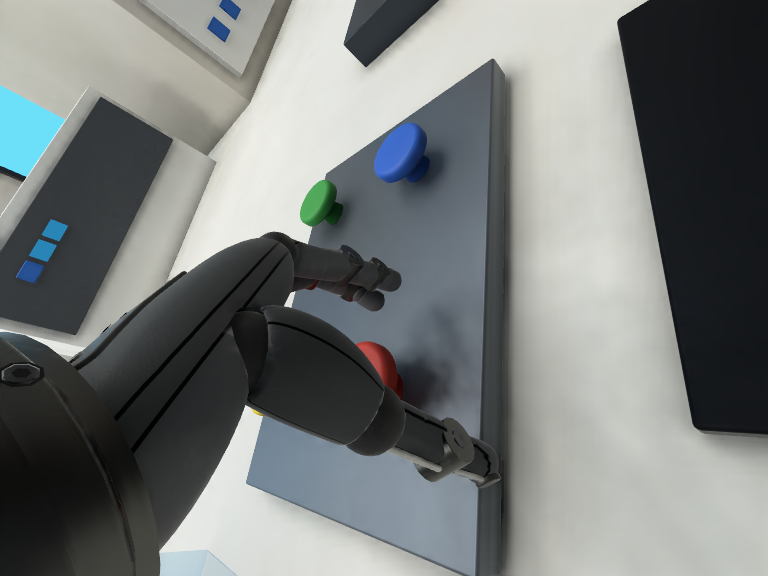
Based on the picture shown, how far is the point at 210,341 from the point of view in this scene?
0.225 feet

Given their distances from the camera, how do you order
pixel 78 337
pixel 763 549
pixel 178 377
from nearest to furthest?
pixel 178 377, pixel 763 549, pixel 78 337

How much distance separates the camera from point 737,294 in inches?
4.59

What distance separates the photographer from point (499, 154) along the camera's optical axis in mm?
225

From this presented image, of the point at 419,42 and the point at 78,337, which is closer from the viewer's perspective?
the point at 419,42

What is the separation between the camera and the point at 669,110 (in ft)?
0.509

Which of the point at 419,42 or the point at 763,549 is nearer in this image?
the point at 763,549

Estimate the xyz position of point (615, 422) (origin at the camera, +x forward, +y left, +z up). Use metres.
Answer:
(0.137, -0.088, -0.051)

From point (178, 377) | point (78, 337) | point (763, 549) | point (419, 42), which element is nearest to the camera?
point (178, 377)

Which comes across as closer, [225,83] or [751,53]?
[751,53]

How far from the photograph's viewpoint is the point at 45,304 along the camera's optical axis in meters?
0.738

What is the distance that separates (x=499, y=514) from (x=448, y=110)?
0.834ft

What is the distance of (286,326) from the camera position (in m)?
0.079

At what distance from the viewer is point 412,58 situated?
38.5 centimetres

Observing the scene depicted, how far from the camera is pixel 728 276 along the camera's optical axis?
0.394ft

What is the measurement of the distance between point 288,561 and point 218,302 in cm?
23.5

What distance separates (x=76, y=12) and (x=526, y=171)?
1219 millimetres

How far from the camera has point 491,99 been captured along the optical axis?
235 mm

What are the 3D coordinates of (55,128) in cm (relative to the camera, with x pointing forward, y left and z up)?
(257.2, 235.8, 114.5)

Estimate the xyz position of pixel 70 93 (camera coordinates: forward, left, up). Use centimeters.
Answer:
(110.8, 96.9, 60.1)

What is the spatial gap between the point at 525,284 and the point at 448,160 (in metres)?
0.106

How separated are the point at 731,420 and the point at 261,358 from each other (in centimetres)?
13.6

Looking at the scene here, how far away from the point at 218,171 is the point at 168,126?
1.236 feet
